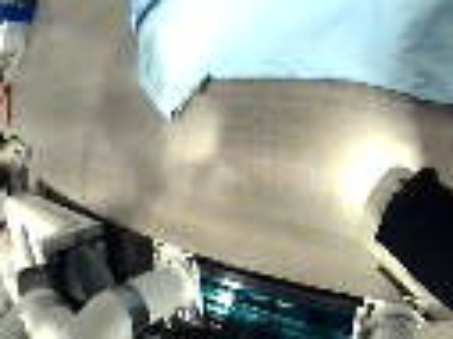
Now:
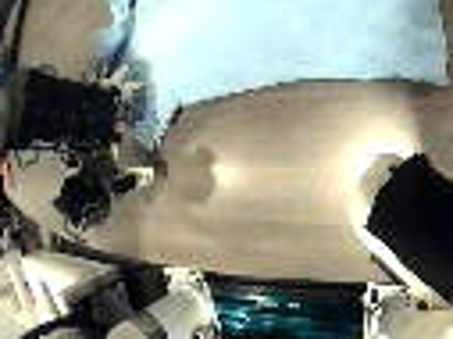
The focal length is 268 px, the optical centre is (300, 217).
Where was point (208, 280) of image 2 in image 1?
[199, 261]
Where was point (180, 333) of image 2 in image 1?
[159, 311]
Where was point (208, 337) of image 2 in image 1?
[188, 318]
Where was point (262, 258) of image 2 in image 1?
[264, 253]
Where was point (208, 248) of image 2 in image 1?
[211, 232]
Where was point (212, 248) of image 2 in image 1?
[215, 233]
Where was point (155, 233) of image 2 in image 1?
[157, 206]
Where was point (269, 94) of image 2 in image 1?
[309, 87]
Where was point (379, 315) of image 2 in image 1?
[370, 330]
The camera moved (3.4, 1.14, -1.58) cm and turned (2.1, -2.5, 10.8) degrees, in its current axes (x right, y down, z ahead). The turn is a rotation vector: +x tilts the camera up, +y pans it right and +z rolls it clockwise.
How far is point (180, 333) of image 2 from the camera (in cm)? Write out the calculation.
Match in image 1: (159, 311)
Lens distortion: too large to triangulate
Depth by eye ≈ 49.4 cm
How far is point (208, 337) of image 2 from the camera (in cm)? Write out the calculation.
Match in image 1: (188, 318)
Lens distortion: too large to triangulate
Depth by eye ≈ 58.9 cm
